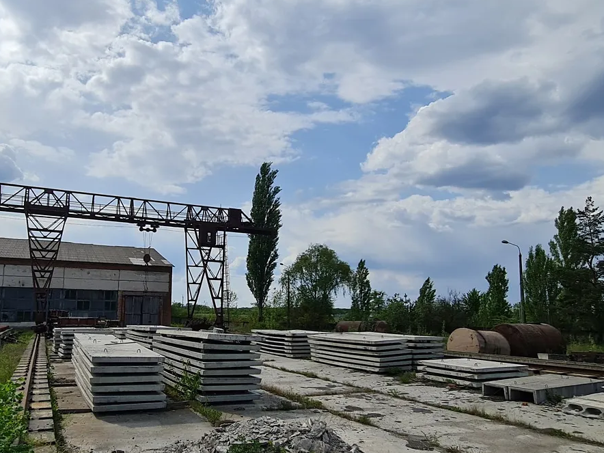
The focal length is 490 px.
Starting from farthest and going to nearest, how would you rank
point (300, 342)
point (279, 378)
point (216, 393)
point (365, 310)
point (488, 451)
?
point (365, 310) → point (300, 342) → point (279, 378) → point (216, 393) → point (488, 451)

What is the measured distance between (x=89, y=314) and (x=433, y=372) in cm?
2954

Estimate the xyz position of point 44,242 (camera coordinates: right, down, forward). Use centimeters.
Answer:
(-1886, 125, 3309)

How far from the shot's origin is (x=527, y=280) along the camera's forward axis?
40874 mm

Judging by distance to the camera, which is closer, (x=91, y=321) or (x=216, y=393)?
(x=216, y=393)

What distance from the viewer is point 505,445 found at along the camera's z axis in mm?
7042

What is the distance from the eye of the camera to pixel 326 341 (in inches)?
642

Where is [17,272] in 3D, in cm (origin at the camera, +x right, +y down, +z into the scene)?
(-2090, 345, 3294)

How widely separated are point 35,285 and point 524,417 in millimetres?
26196

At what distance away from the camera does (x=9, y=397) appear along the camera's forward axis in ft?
17.2

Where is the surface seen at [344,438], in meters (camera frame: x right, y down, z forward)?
(0.56, 3.01, 6.83)

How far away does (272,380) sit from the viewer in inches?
480

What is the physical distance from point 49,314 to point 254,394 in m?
25.6

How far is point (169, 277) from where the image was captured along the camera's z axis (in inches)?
1529

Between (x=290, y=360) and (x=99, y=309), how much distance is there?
24.1 meters

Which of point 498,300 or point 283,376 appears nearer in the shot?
point 283,376

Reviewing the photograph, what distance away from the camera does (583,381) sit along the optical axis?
1138 cm

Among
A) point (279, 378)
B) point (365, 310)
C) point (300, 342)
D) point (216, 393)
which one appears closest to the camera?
point (216, 393)

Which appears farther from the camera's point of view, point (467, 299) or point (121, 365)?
point (467, 299)

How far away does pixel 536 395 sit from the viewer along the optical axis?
10299 mm

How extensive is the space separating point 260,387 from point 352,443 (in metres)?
4.51

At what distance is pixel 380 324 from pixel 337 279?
24.8m

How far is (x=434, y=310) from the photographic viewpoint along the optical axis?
31.6 meters
